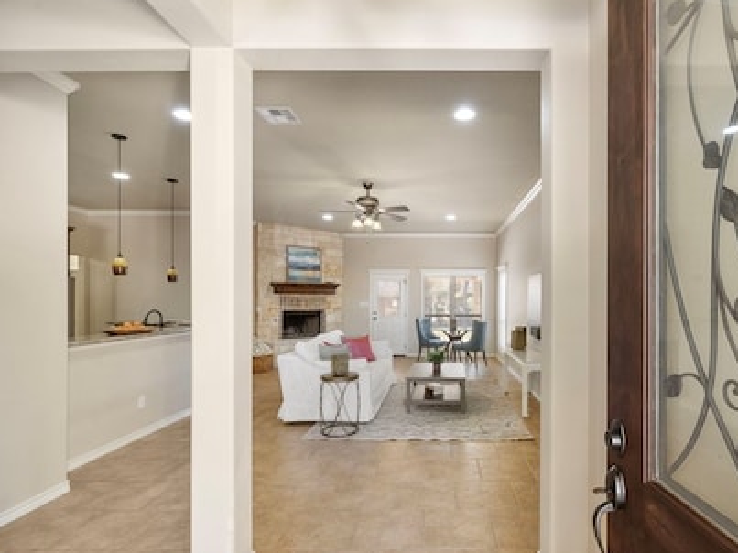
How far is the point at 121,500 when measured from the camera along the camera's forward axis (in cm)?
320

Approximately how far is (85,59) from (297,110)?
1616mm

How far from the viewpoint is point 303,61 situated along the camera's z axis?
221 cm

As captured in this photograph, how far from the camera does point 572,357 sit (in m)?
1.82

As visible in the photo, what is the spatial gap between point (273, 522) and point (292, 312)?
6.70 metres

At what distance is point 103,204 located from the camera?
7.95 metres

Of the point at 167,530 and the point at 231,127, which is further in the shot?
the point at 167,530

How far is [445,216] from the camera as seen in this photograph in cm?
788

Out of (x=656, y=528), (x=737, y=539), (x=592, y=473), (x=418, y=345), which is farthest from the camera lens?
(x=418, y=345)

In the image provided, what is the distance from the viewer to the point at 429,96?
3.27 meters

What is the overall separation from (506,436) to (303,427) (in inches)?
82.0

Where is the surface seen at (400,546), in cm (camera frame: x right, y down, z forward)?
(18, 143, 229)

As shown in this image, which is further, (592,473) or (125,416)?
(125,416)

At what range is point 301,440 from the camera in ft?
14.0

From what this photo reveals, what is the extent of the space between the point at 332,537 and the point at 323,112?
3.02m

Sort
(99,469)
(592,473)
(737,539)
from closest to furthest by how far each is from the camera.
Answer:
(737,539) → (592,473) → (99,469)

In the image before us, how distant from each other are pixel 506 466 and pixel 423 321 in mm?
5950

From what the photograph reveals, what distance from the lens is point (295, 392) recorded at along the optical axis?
4.81 metres

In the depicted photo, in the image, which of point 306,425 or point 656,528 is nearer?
point 656,528

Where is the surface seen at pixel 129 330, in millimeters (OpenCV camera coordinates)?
(-2337, 573, 5066)

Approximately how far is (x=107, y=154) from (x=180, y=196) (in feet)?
6.41

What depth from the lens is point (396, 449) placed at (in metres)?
3.82

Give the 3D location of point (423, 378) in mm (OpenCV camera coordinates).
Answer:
(662, 1151, 4902)
